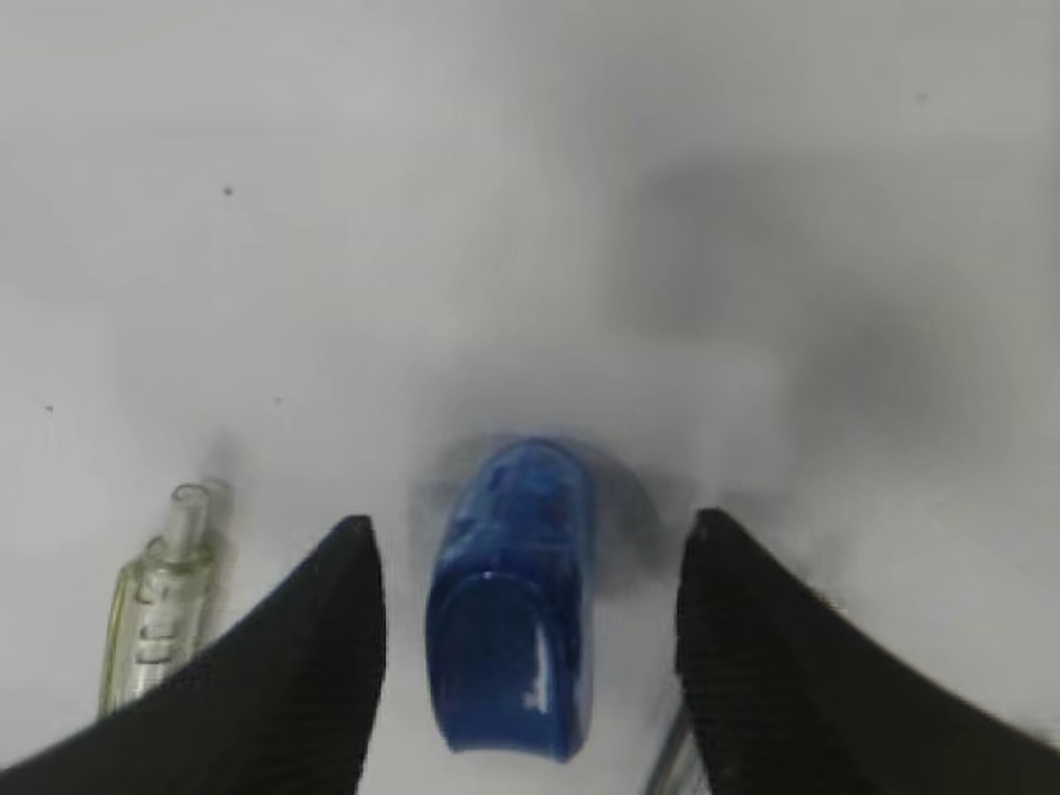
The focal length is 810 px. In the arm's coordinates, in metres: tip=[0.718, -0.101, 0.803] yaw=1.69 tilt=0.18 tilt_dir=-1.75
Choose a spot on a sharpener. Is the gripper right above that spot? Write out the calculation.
Sharpener: pixel (510, 597)
Where the gripper would land: (526, 536)
Error right in the image: about 0.002 m
Error up in the image: about 0.009 m (measured in the arm's xy plane; from this camera angle, the point appears below the landing spot)
Image right, in the arm's axes = (cos(yaw), sin(yaw)) = (cos(1.69), sin(1.69)) = (-0.119, 0.993)
Image up, in the arm's axes = (-sin(yaw), cos(yaw)) = (-0.993, -0.119)
Move = error right * image right + error up * image up = 0.002 * (-0.119, 0.993) + 0.009 * (-0.993, -0.119) = (-0.009, 0.001) m
Target = tip + move = (0.718, -0.101) + (-0.009, 0.001) = (0.709, -0.100) m
Distance to move = sqrt((-0.009)^2 + 0.001^2) = 0.009 m
Lined up (within 0.02 m)? 0.009 < 0.02, so yes
